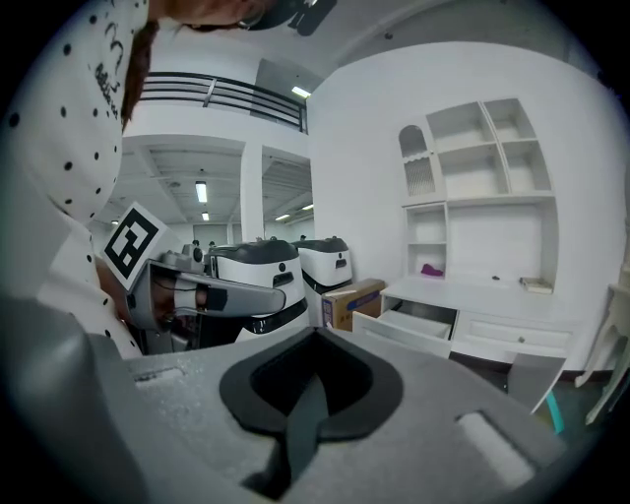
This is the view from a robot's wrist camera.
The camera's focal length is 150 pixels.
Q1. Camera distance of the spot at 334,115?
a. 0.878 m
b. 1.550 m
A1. b

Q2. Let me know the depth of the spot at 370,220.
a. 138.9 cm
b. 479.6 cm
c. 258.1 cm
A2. a

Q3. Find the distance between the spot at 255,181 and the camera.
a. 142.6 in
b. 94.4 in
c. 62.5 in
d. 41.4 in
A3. c

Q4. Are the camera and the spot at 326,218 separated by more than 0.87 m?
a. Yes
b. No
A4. a

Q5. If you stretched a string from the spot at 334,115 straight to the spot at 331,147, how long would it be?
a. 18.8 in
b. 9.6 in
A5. a

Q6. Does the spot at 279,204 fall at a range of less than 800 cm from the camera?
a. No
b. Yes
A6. b

